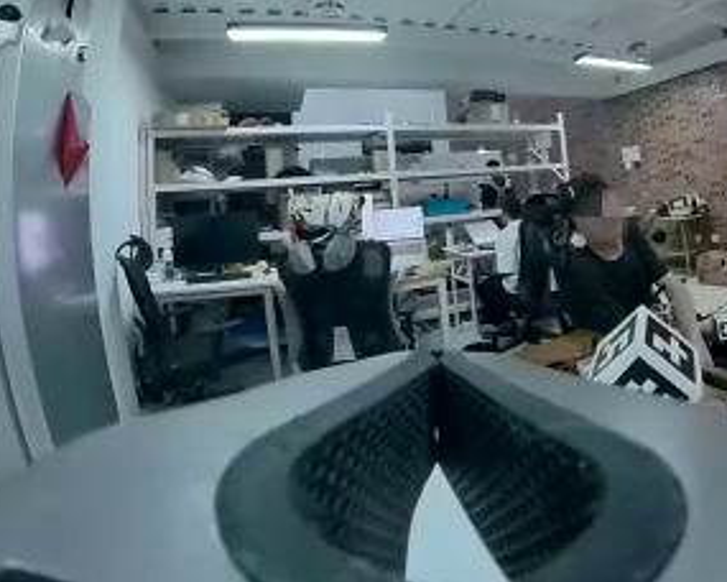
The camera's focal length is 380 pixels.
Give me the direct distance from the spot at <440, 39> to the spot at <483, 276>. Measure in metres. About 2.29 meters
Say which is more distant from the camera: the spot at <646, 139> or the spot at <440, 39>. The spot at <646, 139>
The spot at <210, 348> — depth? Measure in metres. About 2.06 meters
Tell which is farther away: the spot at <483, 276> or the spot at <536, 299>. The spot at <483, 276>
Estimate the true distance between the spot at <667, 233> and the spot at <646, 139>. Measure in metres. About 1.23 meters
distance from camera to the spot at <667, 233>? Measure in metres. About 3.80 meters
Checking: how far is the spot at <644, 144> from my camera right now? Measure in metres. About 3.79 meters
